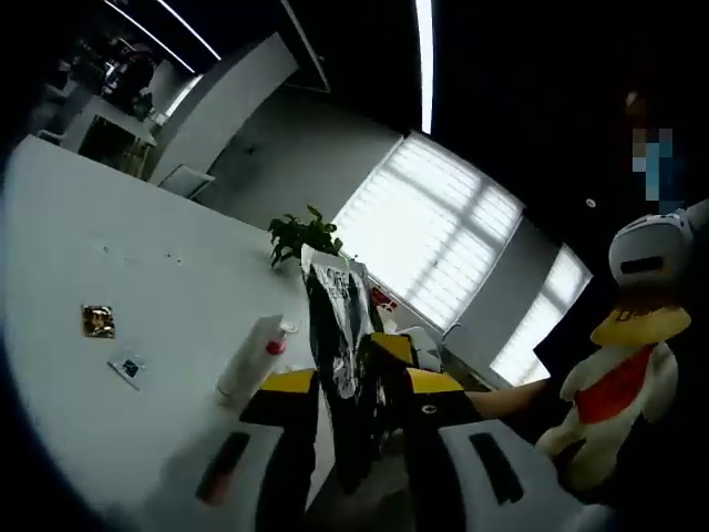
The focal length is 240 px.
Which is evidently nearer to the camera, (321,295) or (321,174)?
(321,295)

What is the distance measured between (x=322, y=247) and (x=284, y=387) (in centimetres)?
99.2

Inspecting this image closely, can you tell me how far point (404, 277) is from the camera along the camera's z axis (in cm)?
252.1

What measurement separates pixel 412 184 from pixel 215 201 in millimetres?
2830

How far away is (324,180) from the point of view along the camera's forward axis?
107.68 inches

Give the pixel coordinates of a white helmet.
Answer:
(650,246)

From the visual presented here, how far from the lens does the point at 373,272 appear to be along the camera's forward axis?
102.08 inches

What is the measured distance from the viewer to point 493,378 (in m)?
2.13

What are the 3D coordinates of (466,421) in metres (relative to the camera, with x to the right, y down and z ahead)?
(0.038, 0.055, 0.062)

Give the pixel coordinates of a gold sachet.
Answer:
(98,321)

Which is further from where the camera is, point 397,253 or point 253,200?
point 253,200

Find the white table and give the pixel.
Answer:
(133, 255)

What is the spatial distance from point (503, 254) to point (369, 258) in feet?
5.06

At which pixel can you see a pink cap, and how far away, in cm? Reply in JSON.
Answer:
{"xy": [276, 347], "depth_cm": 31.2}

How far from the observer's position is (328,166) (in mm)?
2744

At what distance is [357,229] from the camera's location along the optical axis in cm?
266.6

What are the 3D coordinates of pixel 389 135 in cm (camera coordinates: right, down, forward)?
(38.7, -166.2, 267.5)

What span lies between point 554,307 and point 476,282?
1.16 m

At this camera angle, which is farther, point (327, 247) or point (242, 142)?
point (242, 142)

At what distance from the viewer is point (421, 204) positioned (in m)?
2.55

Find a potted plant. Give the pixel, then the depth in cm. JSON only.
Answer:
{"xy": [301, 235], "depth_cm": 101.6}

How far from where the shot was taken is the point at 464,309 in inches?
89.67

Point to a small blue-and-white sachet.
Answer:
(129, 369)
